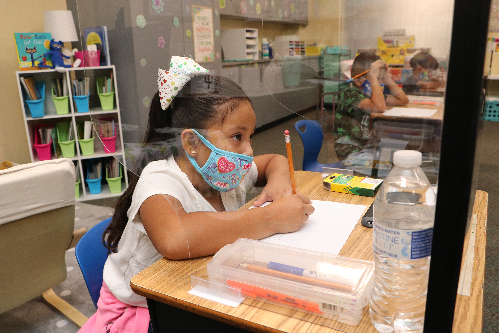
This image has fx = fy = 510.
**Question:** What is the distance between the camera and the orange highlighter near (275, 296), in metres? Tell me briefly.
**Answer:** About 0.644 meters from the camera.

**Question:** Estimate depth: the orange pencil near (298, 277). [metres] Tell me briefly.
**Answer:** Around 0.651 meters.

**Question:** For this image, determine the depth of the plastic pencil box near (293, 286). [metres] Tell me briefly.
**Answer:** About 0.635 meters.

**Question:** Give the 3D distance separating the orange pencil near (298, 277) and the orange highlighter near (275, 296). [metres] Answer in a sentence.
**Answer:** I get 0.038 meters.

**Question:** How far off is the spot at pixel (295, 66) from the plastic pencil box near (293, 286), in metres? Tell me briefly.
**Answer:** Around 0.378 meters.

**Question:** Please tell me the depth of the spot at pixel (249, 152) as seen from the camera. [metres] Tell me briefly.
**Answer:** Approximately 0.727 meters.

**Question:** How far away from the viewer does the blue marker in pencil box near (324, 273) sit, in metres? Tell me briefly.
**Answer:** Close to 0.654 meters.

